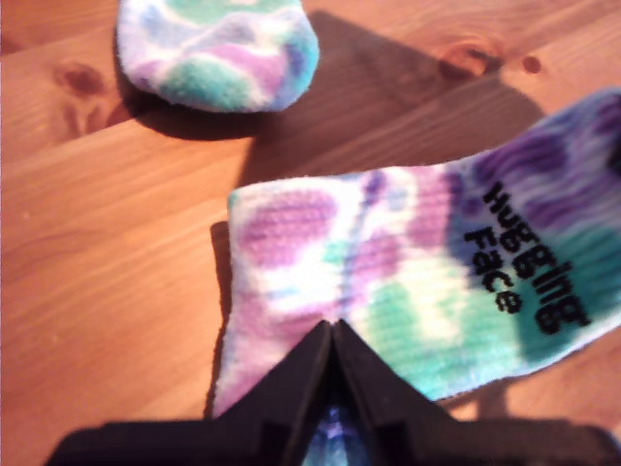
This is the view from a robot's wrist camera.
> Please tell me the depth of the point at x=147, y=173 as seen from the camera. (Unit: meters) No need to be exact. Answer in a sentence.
Seen from the camera, the point at x=147, y=173 lies at a depth of 0.16 m.
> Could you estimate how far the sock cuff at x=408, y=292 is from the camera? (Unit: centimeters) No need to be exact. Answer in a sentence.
Relative to the camera, the sock cuff at x=408, y=292 sits at a depth of 14 cm.
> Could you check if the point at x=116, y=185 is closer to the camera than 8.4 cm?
no
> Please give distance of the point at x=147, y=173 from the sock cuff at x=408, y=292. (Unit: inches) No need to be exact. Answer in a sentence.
The direct distance between the point at x=147, y=173 and the sock cuff at x=408, y=292 works out to 4 in.
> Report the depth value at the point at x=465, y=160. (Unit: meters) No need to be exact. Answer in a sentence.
The camera sees the point at x=465, y=160 at a depth of 0.16 m.
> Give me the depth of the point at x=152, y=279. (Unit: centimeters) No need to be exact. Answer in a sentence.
Along the camera's viewing axis, the point at x=152, y=279 is 14 cm out.
